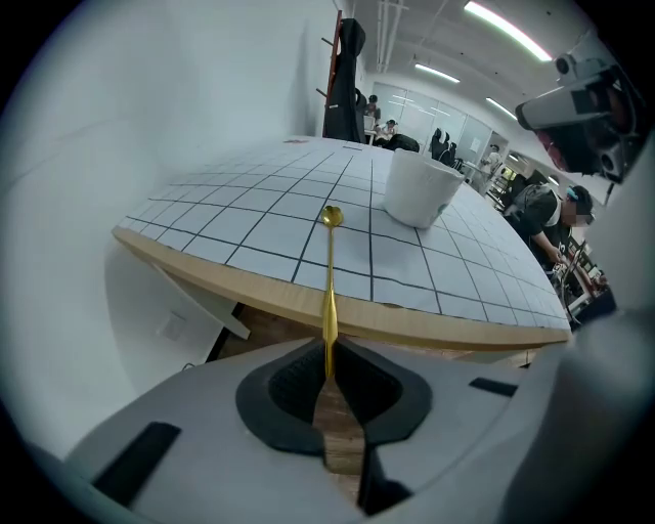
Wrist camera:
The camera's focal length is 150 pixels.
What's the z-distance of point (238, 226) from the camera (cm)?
16.9 cm or so.
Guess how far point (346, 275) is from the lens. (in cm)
I'd say 13.6 cm.
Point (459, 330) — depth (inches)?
Approximately 4.2 in.
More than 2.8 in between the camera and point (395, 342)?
Yep
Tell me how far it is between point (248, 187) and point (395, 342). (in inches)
approx 12.0 in
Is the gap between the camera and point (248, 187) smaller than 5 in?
Nope
